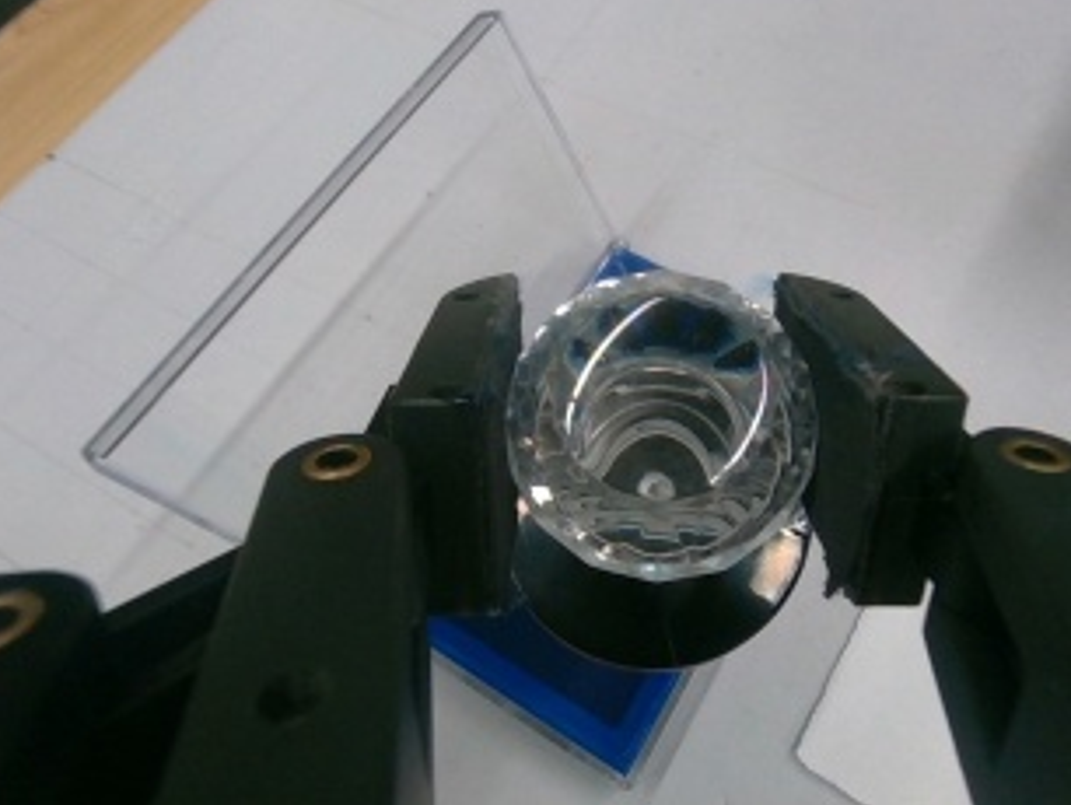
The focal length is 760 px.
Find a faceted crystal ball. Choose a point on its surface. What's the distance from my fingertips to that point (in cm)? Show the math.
Where the fingertips would meet: at (643, 356), depth ≈ 10.8 cm
Faceted crystal ball: at (663, 397), depth ≈ 9.9 cm
Ahead = object depth - fingertip depth = 9.9 - 10.8 = -0.9 cm
Right of the fingertips ≈ 0.2 cm
Down from the fingertips ≈ 0.6 cm
Straight-line distance = √(ahead² + right² + down²) = √((-0.9)² + 0.2² + 0.6²) = 1.1 cm
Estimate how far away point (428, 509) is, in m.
0.083
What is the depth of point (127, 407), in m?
0.150
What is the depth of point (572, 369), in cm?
9.6
